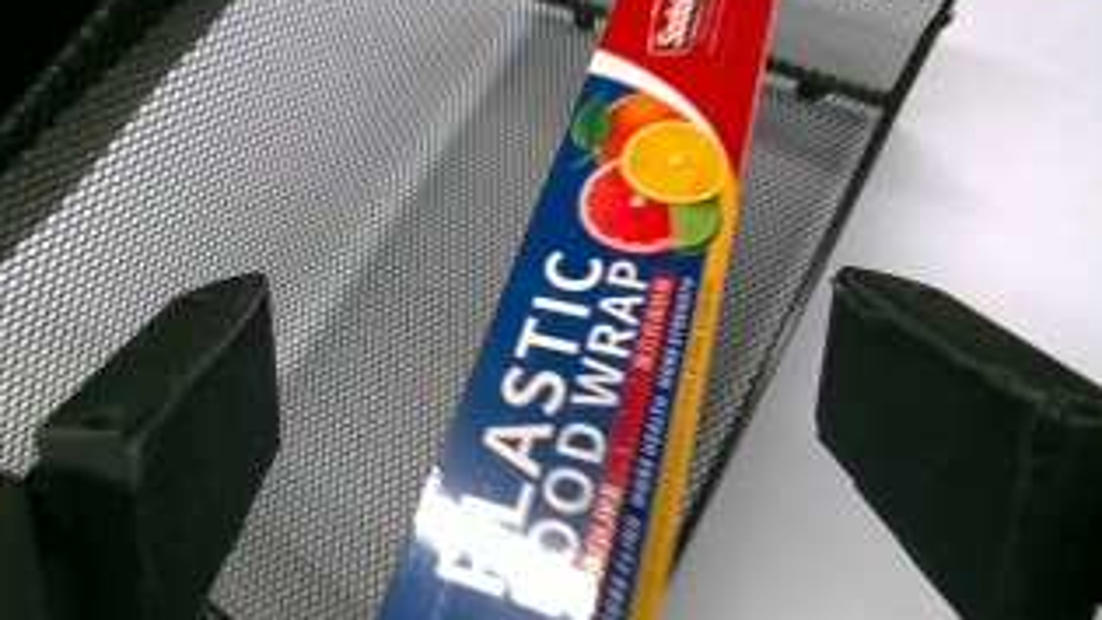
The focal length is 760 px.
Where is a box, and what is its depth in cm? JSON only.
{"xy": [533, 562], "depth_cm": 14.9}
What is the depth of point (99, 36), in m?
0.19
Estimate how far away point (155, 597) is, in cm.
6.7
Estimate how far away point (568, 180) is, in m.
0.21
